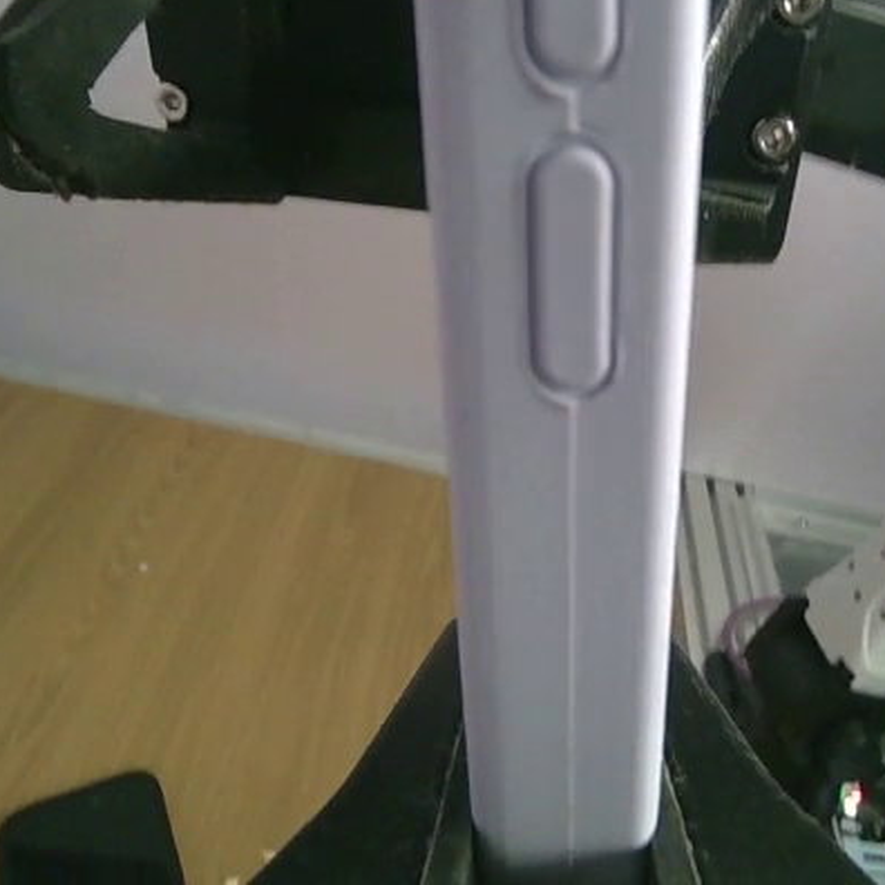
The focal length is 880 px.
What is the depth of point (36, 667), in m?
0.51
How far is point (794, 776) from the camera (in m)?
0.50
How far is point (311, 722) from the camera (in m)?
0.53
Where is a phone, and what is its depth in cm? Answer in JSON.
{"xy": [99, 834], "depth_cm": 43.9}
